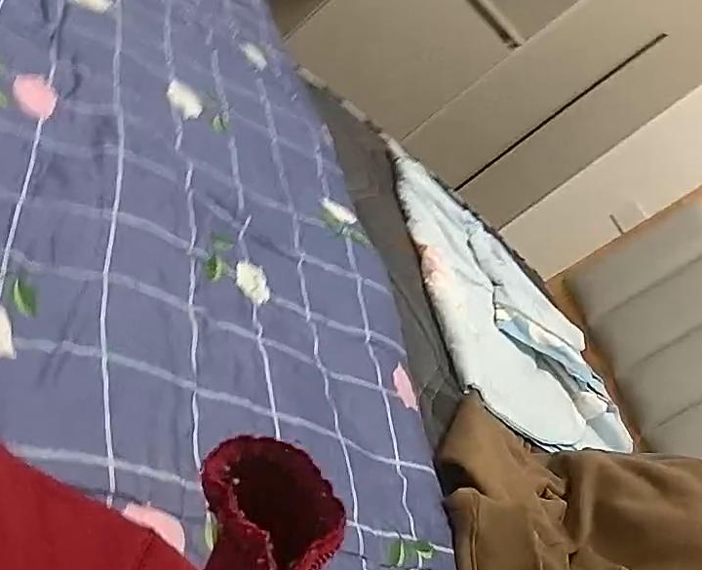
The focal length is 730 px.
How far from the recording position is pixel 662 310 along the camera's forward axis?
1632 millimetres

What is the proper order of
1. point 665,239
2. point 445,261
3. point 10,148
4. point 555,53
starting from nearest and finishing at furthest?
1. point 10,148
2. point 445,261
3. point 665,239
4. point 555,53

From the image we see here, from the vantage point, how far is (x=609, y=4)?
1.819m

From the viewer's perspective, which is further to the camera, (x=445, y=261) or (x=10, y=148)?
(x=445, y=261)

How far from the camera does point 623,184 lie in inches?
85.35

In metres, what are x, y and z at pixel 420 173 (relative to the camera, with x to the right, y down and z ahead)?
(0.125, -0.200, 1.286)

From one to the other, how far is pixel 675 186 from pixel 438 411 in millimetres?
1607

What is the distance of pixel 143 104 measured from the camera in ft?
2.064

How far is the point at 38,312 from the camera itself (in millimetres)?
378

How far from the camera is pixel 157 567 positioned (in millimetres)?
306

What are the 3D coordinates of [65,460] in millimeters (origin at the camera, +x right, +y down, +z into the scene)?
(-138, 82, 324)

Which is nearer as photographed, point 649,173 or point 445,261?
point 445,261

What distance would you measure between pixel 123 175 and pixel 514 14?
170.8 cm

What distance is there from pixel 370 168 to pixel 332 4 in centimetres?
70.3

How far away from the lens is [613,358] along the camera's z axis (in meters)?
1.658

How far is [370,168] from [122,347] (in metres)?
0.821

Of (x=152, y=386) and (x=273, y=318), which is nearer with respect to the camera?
(x=152, y=386)

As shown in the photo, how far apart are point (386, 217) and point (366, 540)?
0.666 m

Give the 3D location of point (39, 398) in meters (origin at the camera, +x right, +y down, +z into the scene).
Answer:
(-0.156, 0.053, 0.338)

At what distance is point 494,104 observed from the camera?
2.005m

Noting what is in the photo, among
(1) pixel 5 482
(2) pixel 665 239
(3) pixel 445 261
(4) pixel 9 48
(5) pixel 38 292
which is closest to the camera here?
(1) pixel 5 482

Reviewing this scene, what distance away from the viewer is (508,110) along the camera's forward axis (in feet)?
6.664

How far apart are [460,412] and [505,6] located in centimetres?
155.1
